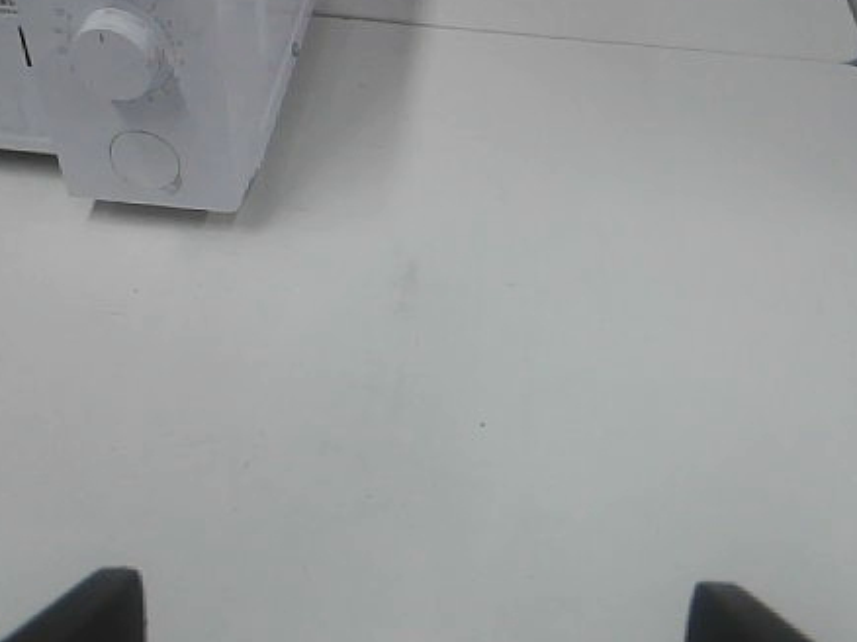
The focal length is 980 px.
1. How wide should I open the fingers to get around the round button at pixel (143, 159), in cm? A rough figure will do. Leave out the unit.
3
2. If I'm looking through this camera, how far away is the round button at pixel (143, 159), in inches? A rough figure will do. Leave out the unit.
19
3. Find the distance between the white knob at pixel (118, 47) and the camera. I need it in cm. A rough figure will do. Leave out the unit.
43
